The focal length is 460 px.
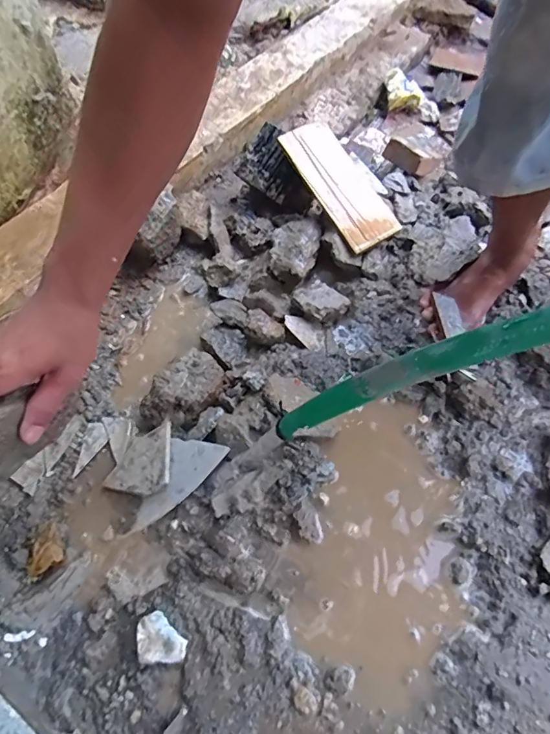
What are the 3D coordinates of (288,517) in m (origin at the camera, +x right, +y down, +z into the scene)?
(0.016, 0.177, 0.544)

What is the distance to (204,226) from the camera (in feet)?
2.465

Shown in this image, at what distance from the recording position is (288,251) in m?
0.712

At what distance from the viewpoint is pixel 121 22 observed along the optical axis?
0.320 meters

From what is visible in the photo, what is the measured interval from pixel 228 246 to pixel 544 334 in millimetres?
586

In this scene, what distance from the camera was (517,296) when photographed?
714mm

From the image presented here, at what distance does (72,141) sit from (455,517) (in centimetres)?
82.9

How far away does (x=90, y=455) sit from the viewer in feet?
1.971

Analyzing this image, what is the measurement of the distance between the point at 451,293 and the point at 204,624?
558 millimetres

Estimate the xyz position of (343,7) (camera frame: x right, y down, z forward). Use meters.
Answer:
(0.156, -0.823, 1.057)

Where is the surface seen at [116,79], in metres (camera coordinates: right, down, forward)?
(-0.116, -0.210, 0.338)

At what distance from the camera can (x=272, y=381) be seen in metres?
0.630

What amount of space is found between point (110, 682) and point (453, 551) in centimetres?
40.0

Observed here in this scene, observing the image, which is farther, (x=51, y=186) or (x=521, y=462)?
(x=51, y=186)

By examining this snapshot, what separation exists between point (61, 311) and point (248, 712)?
1.406 feet

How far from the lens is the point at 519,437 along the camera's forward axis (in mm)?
593

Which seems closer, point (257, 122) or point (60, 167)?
point (60, 167)

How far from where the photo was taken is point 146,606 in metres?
0.510

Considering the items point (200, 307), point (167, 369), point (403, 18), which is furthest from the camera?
point (403, 18)

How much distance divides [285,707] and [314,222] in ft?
2.079

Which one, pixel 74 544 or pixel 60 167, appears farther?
pixel 60 167

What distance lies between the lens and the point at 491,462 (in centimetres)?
57.6

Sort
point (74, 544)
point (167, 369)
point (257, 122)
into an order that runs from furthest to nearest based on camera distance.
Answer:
1. point (257, 122)
2. point (167, 369)
3. point (74, 544)
